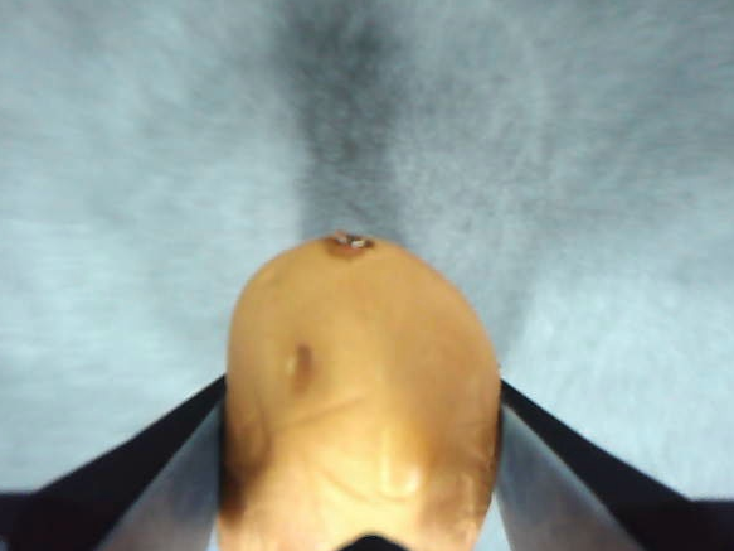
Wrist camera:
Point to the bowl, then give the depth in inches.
I don't see any bowl in this image.
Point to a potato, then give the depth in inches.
(361, 406), 3 in
